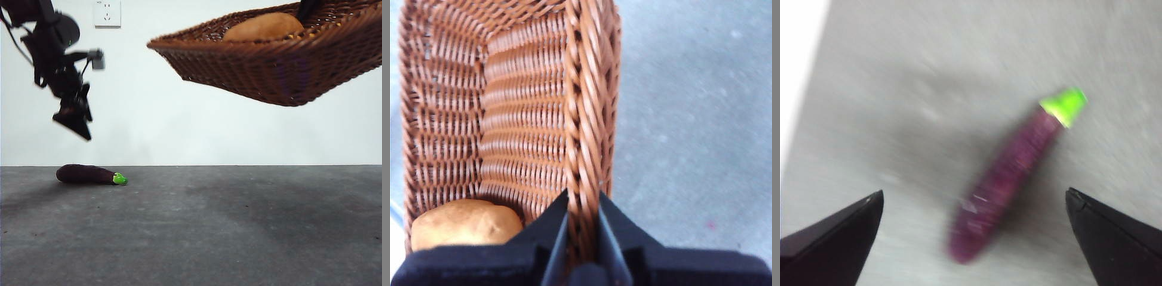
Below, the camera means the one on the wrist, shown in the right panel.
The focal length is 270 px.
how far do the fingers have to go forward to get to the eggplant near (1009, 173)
Approx. 3.5in.

